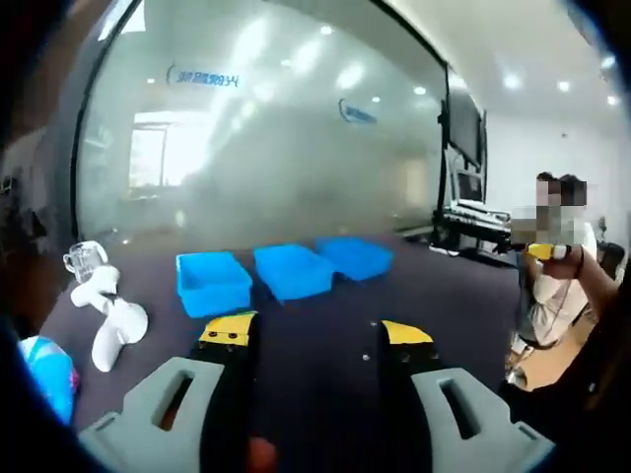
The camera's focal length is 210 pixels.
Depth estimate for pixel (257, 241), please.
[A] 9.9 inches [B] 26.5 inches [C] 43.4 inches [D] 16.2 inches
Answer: B
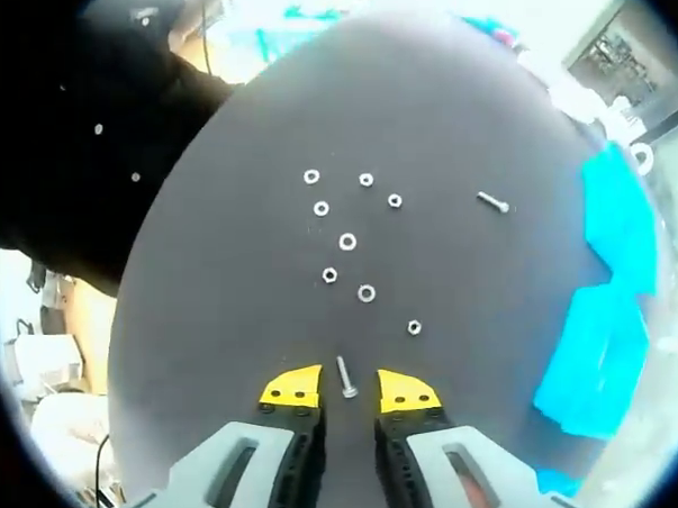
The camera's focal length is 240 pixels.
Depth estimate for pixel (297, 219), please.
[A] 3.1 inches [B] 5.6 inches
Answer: B
